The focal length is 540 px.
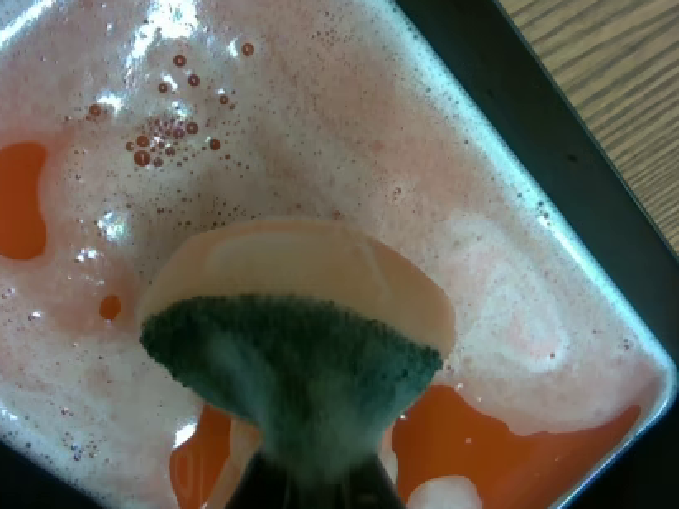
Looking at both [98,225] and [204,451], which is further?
[204,451]

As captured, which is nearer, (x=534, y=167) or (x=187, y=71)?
(x=187, y=71)

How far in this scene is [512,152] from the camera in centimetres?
17.3

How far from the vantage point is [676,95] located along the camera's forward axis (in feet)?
0.633

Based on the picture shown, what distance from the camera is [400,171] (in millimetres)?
168

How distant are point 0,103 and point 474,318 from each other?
158mm

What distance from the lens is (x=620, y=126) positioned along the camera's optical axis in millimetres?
191

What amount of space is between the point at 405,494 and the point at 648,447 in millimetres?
96

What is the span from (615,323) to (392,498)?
16.3cm

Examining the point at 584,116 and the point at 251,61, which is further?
the point at 584,116

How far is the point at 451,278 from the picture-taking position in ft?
0.595

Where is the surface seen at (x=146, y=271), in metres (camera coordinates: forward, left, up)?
(0.158, 0.058, -0.005)

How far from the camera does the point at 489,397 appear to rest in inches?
7.76

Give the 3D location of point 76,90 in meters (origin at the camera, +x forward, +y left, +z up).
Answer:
(0.142, 0.072, 0.045)

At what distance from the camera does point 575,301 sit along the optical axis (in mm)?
193

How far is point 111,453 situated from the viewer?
168 millimetres

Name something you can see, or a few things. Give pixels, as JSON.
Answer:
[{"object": "sponge", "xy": [293, 344]}]

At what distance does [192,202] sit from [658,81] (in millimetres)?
164
